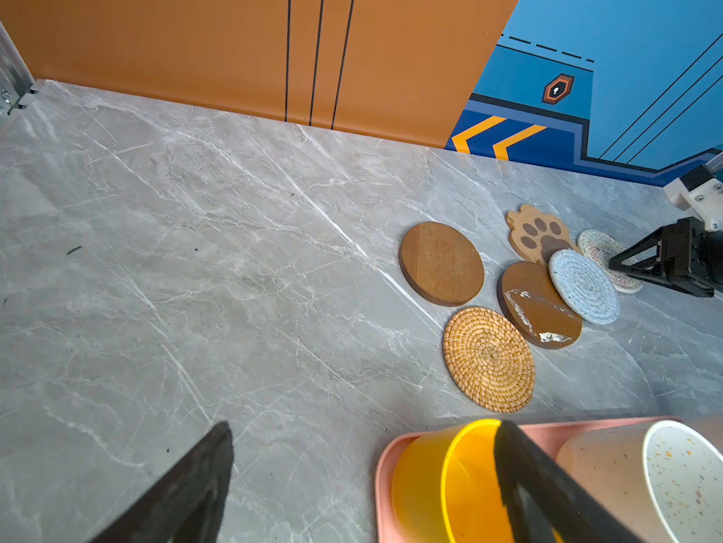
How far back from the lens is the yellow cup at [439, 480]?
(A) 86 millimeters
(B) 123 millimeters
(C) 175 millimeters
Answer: C
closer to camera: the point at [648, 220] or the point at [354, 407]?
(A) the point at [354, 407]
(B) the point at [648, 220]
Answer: A
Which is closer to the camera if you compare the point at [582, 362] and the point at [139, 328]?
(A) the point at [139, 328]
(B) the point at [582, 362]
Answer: A
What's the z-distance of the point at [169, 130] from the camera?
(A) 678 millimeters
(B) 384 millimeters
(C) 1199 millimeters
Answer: B
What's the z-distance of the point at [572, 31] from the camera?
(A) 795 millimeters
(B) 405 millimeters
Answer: B
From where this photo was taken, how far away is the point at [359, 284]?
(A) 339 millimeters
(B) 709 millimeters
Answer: A
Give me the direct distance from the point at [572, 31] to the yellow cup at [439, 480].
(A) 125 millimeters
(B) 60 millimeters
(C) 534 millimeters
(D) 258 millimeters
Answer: C
